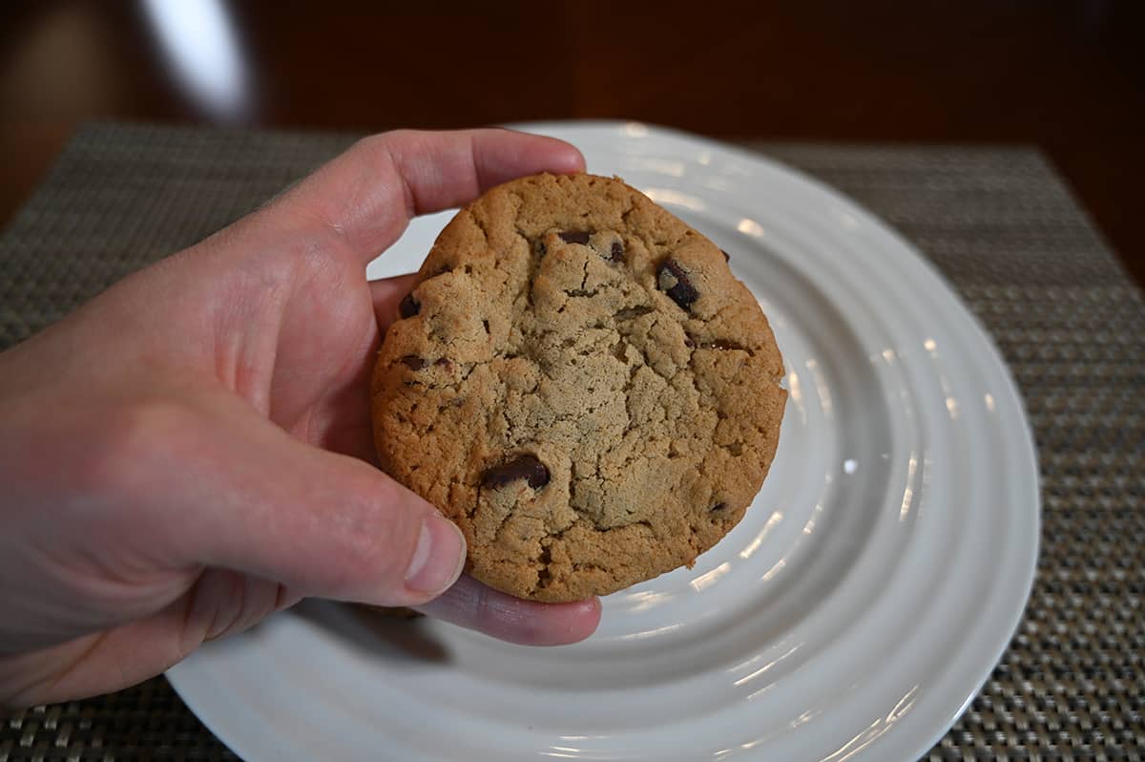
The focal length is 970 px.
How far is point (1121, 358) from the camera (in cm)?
29.1
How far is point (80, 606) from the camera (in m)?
0.17
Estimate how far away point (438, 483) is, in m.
0.20
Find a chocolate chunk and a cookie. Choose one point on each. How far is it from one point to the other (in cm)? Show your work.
Chocolate chunk: at (516, 472), depth: about 19.4 cm
Cookie: at (578, 388), depth: about 20.4 cm
Difference across the image: about 2.1 cm
Depth difference = 20.4 - 19.4 = 1.0 cm
Distance = sqrt(difference across the image^2 + depth difference^2) = sqrt(2.1^2 + 1.0^2) = 2.3 cm
